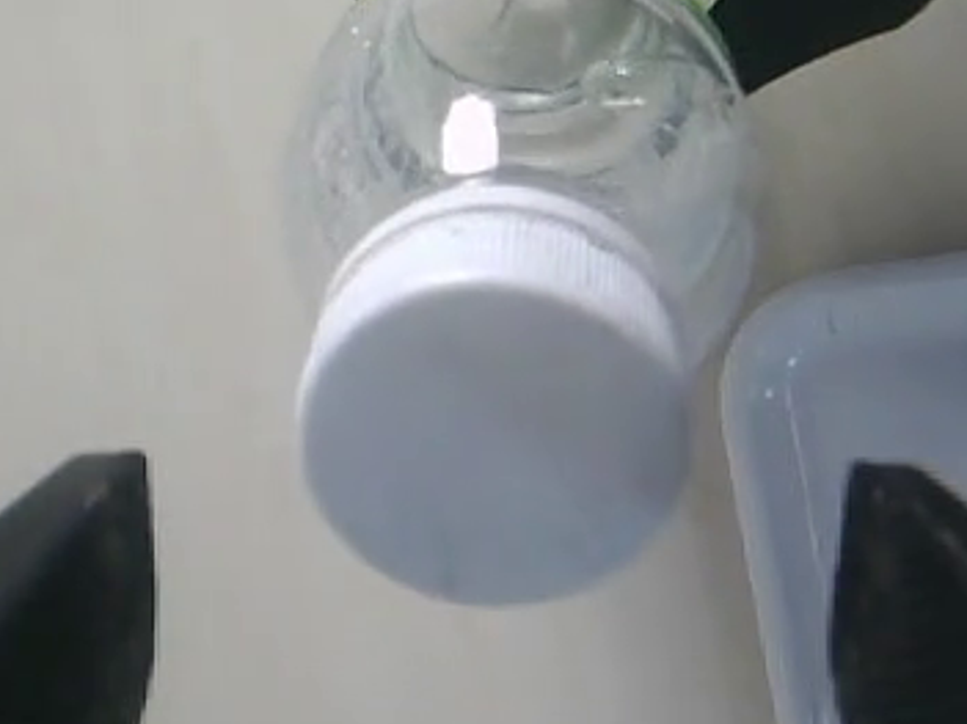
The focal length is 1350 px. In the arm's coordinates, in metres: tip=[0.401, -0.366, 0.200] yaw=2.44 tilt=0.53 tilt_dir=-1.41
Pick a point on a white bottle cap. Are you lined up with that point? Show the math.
White bottle cap: at (494, 375)
Going straight down, the gripper lands at: (550, 532)
Offset right in the image ≈ -0.003 m
Offset up in the image ≈ 0.016 m
Image right, in the arm's axes = (cos(yaw), sin(yaw)) = (cos(2.44), sin(2.44)) = (-0.764, 0.645)
Image up, in the arm's axes = (-sin(yaw), cos(yaw)) = (-0.645, -0.764)
Move = offset right · image right + offset up · image up = -0.003 · (-0.764, 0.645) + 0.016 · (-0.645, -0.764) = (-0.008, -0.014) m
Goal = tip + move = (0.401, -0.366) + (-0.008, -0.014) = (0.393, -0.380) m
Length of the move = √((-0.008)² + (-0.014)²) = 0.016 m
Lined up (within 0.02 m)? 0.016 < 0.02, so yes
